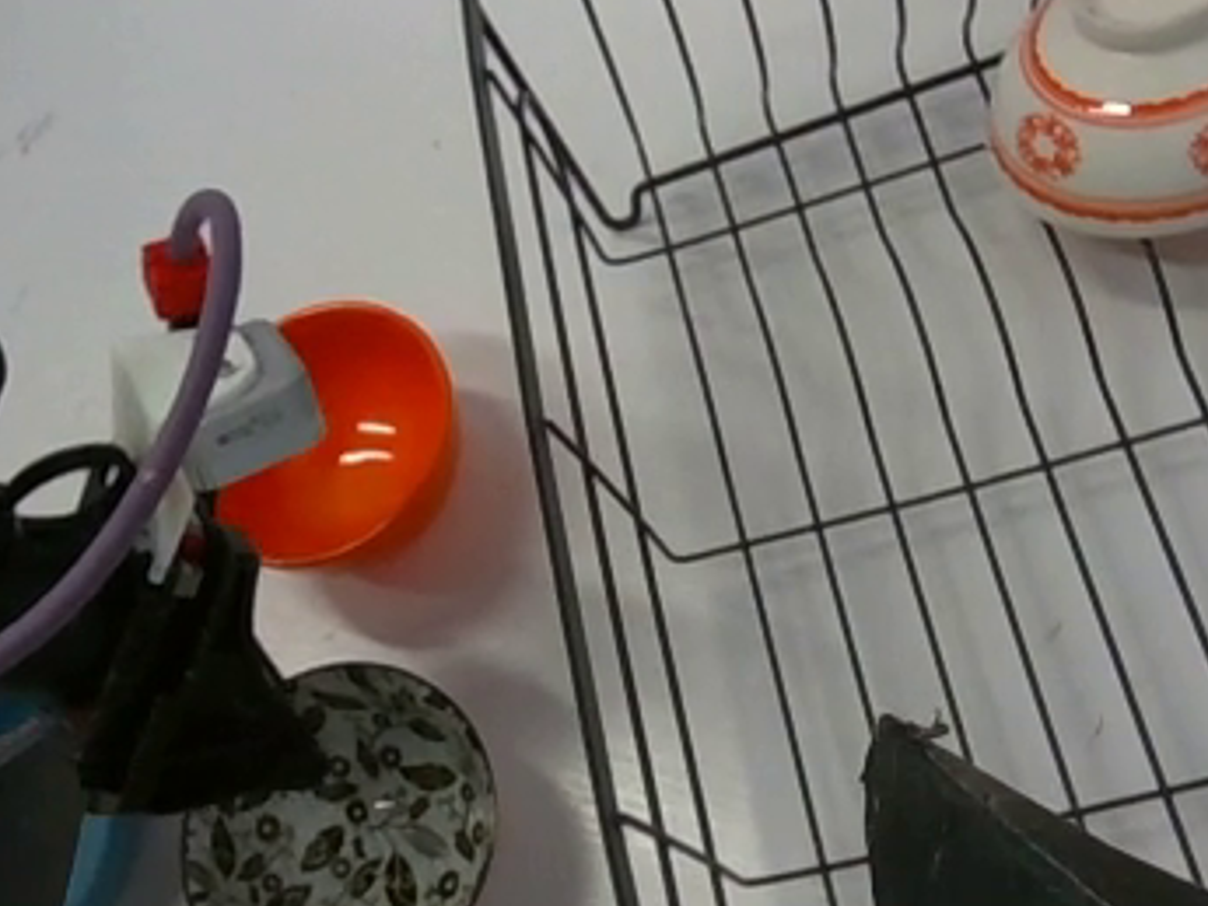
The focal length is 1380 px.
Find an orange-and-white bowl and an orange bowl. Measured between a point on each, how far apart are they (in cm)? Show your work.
Orange-and-white bowl: at (1167, 89), depth ≈ 43.3 cm
Orange bowl: at (351, 498), depth ≈ 55.3 cm
Gap in the image plane ≈ 29.9 cm
Depth gap = 55.3 − 43.3 = 12.0 cm
Straight-line distance = √(gap in the image plane² + depth gap²) = √(29.9² + 12.0²) = 32.2 cm
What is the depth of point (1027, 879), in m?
0.10
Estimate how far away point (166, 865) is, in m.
0.55
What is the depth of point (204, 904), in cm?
47.9
